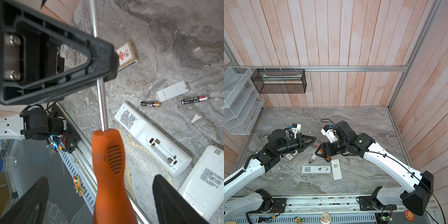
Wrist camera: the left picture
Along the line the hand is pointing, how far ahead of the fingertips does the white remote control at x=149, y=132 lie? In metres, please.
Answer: 0.173 metres
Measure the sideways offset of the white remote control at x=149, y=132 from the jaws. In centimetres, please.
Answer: 11.4 centimetres right
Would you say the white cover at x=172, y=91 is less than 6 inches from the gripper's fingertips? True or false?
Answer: False
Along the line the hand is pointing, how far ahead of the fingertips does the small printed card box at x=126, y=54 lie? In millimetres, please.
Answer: 309 millimetres
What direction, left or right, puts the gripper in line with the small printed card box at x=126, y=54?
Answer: Right
